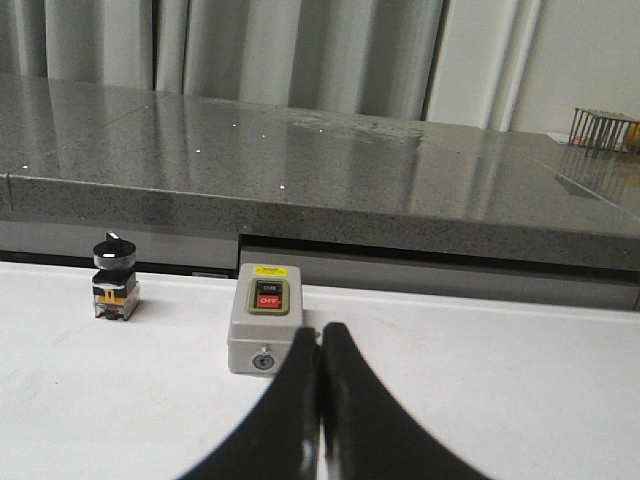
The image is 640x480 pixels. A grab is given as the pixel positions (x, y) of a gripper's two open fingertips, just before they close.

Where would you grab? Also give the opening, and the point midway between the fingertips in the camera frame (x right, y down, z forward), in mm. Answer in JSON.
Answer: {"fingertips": [[80, 273], [148, 268]], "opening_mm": 56, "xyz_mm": [-179, 38, 440]}

